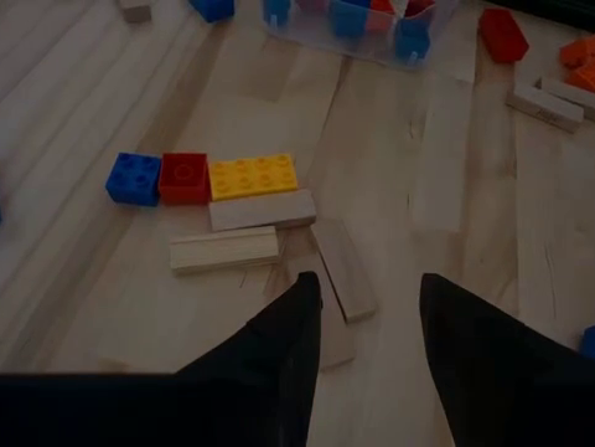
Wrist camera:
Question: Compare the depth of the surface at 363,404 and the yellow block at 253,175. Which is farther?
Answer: the yellow block at 253,175

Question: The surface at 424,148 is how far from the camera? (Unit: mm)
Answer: 361 millimetres

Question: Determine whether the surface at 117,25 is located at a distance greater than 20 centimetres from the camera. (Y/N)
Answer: Y

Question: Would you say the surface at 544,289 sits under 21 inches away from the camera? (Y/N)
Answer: Y

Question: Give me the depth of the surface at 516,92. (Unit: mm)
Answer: 391 millimetres

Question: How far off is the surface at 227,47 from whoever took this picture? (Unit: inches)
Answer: 16.0 inches

